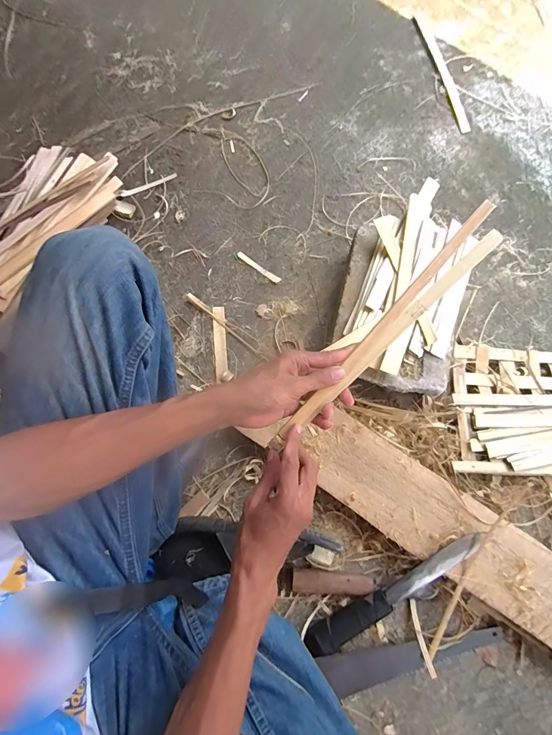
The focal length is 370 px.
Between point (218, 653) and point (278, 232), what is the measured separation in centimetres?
69.3

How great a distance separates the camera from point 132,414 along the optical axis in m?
0.365

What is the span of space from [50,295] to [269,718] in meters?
0.527

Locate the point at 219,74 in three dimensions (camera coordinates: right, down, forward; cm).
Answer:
(-13.1, -67.4, 85.9)

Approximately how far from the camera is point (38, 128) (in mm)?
821

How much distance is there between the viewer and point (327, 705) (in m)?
0.478

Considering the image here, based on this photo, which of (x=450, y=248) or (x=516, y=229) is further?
(x=516, y=229)

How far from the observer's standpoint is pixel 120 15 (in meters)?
0.876

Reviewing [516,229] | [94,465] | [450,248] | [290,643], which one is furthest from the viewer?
[516,229]

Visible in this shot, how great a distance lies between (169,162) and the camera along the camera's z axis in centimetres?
80.3

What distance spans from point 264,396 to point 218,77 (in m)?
0.842

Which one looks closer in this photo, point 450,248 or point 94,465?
point 94,465

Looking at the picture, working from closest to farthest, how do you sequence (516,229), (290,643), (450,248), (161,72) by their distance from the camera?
(450,248)
(290,643)
(516,229)
(161,72)

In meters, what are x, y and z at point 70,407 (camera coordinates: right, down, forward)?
(-0.201, 0.039, 0.366)

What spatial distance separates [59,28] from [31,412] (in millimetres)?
1002

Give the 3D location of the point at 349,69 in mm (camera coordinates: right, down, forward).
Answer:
(168, -679, 852)

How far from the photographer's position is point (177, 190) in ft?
2.582

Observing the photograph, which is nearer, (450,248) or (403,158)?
(450,248)

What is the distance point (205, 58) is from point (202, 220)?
41.7 centimetres

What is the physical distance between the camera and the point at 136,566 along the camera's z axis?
41.7cm

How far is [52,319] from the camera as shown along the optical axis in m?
0.344

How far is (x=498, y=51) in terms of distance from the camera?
870 millimetres

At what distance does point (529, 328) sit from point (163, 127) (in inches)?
34.40
